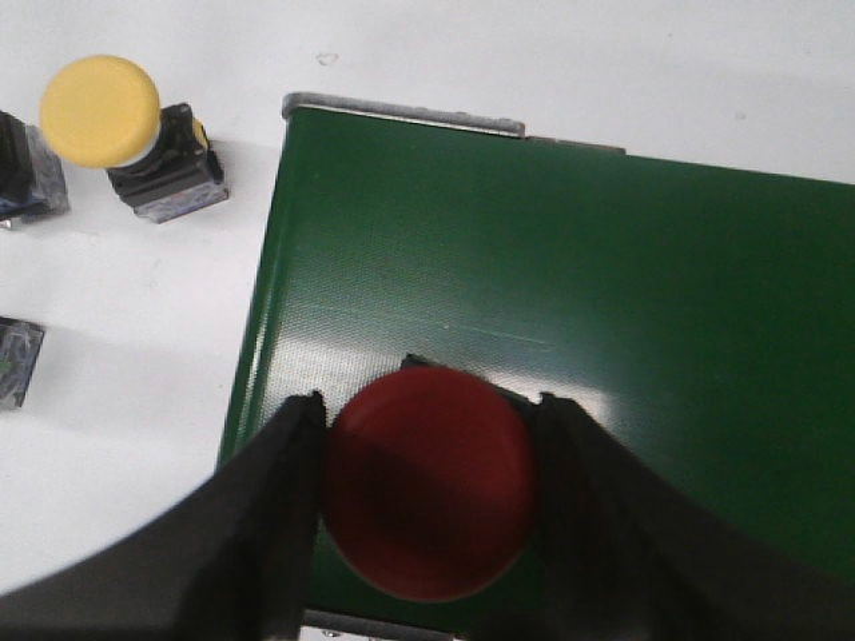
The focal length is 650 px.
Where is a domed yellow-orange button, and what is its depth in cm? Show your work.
Position in the image: (102, 100)
Endpoints: (40, 112), (159, 112)
Apparent size = 159 − 40 = 119 px
Real size ≈ 3.8 cm
Distance from the camera = focal length × real size ÷ apparent size = 650 × 3.8 ÷ 119 = 20.8 cm
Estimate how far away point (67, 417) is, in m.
0.269
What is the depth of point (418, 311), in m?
0.205
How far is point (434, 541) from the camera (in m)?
0.114
